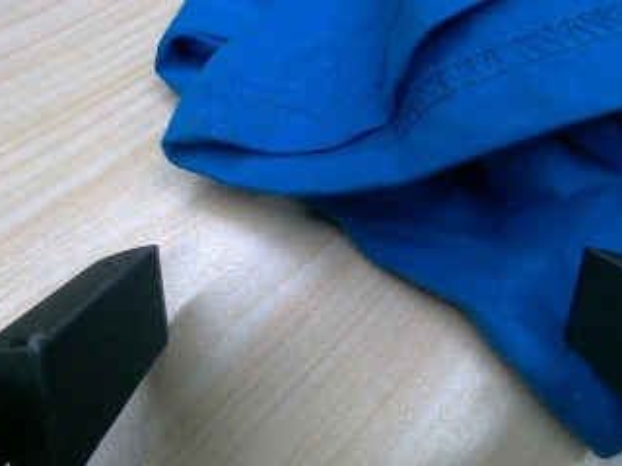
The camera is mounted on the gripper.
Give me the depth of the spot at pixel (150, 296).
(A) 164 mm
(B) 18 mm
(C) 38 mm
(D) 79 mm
(D) 79 mm
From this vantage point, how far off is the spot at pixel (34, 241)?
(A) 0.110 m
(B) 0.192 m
(A) 0.110 m
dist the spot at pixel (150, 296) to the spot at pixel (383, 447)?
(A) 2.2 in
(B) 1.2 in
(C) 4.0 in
(A) 2.2 in
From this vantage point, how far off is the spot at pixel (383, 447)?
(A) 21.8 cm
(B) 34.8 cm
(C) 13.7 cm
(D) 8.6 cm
(D) 8.6 cm
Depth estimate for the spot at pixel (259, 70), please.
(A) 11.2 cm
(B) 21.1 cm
(A) 11.2 cm
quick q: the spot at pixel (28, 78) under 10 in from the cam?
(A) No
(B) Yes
(B) Yes
